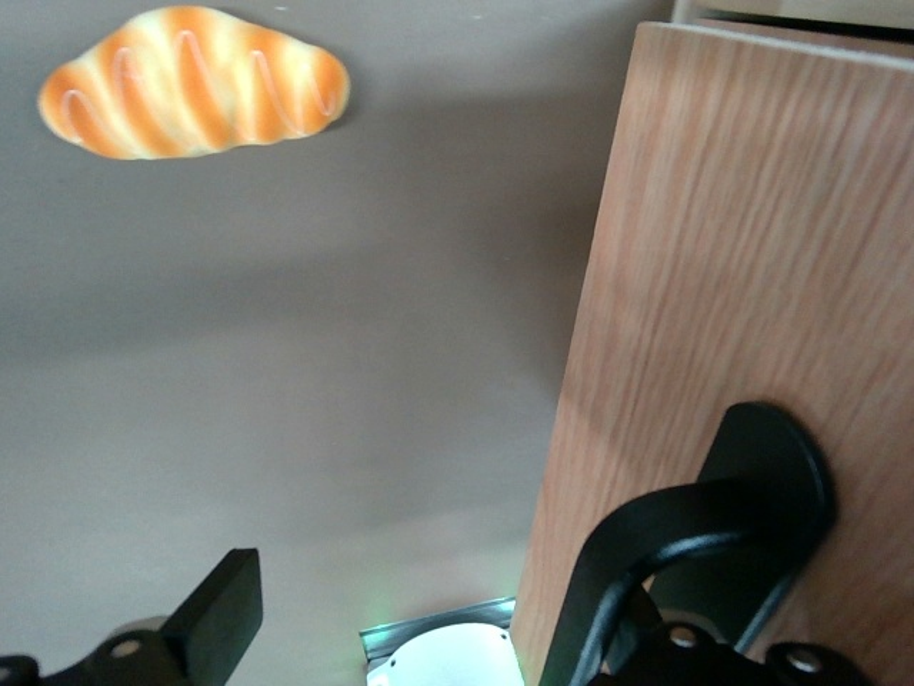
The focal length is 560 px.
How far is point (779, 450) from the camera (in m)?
0.114
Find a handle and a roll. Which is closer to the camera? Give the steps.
Handle: at (707, 536), depth ≈ 11.7 cm
Roll: at (193, 82), depth ≈ 24.3 cm
Compare the depths: 11.7 < 24.3
Closer to the camera: handle
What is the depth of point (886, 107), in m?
0.098
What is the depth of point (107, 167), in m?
0.290
